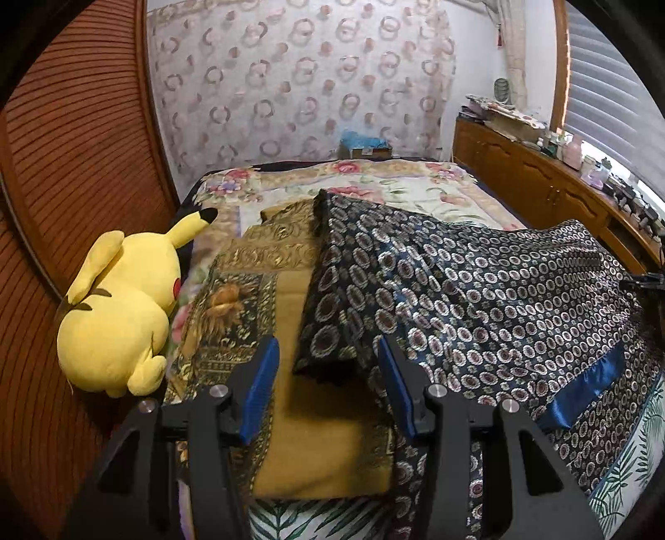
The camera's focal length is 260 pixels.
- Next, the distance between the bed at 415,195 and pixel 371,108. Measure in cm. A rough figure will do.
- 106 centimetres
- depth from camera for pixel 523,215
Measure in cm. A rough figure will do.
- 130 centimetres
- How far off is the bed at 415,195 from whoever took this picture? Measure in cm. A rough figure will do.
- 101 centimetres
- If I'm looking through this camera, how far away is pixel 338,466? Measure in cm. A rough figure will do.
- 10 centimetres
